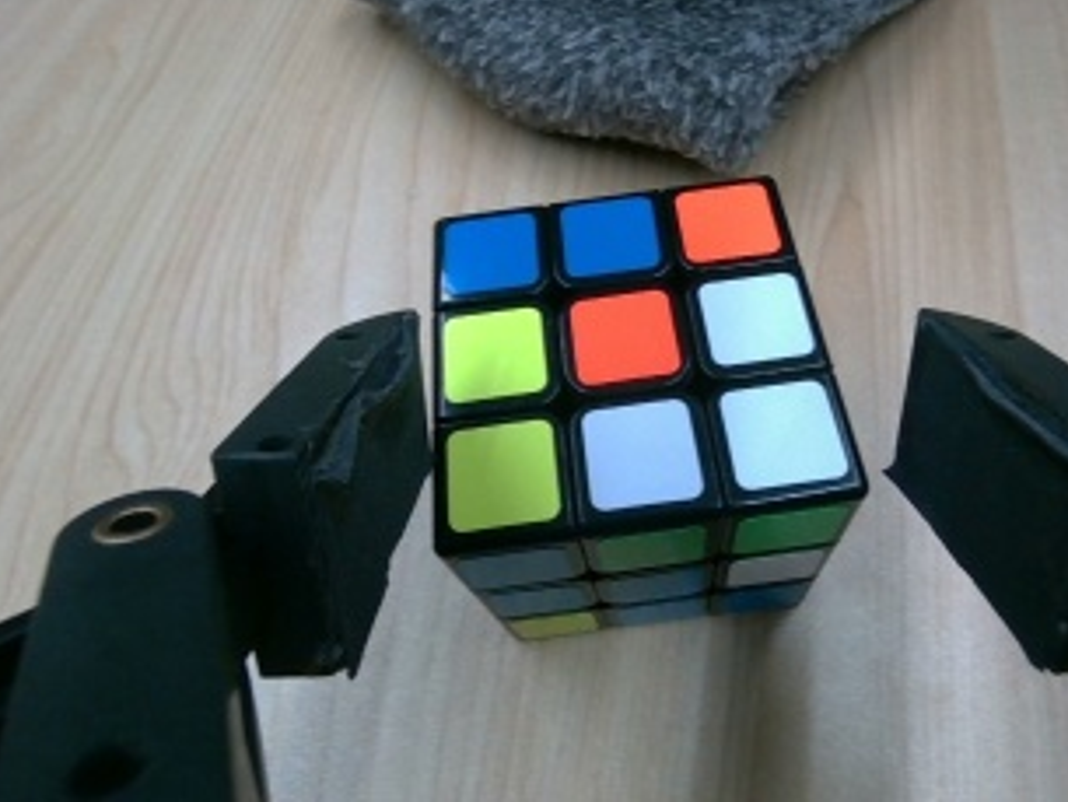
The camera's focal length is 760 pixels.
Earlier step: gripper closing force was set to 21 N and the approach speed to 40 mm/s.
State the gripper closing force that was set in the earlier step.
21 N
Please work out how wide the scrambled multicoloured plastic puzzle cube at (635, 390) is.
50 millimetres
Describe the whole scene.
A scrambled puzzle cube sits on a pale wood-grain surface between two dark gripper fingers. A piece of fuzzy grey material lies beyond it at the top of the view.
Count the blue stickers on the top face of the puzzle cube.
There are two blue stickers on the top face.
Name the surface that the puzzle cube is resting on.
A light wood-grain surface
